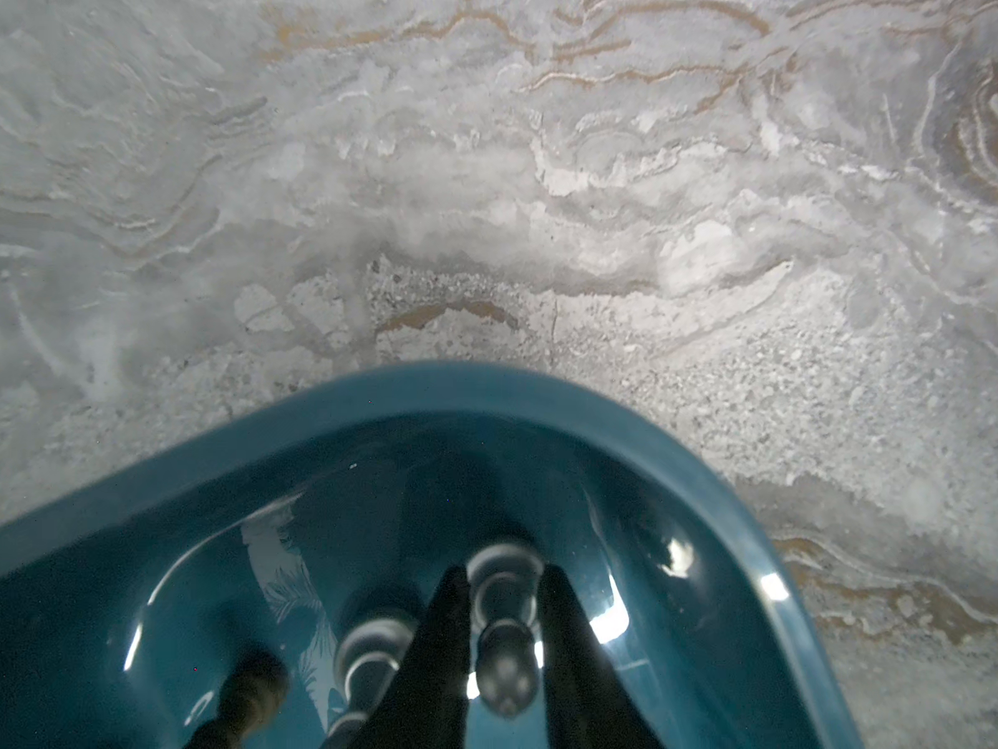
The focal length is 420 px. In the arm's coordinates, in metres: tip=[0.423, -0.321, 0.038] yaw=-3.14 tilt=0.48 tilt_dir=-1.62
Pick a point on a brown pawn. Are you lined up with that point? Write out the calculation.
Brown pawn: pixel (256, 685)
Spot straight below the gripper: (508, 590)
Error right in the picture ≈ -0.064 m
Error up in the picture ≈ -0.029 m
Picture right, in the arm's axes = (cos(yaw), sin(yaw)) = (cos(-3.14), sin(-3.14)) = (-1.000, -0.002)
Picture up, in the arm's axes = (-sin(yaw), cos(yaw)) = (0.002, -1.000)
Move = error right × picture right + error up × picture up = -0.064 × (-1.000, -0.002) + (-0.029) × (0.002, -1.000) = (0.064, 0.029) m
Goal = tip + move = (0.423, -0.321) + (0.064, 0.029) = (0.487, -0.292) m
Length of the move = √(0.064² + 0.029²) = 0.070 m
Lined up (within 0.02 m)? 0.070 ≥ 0.02, so no
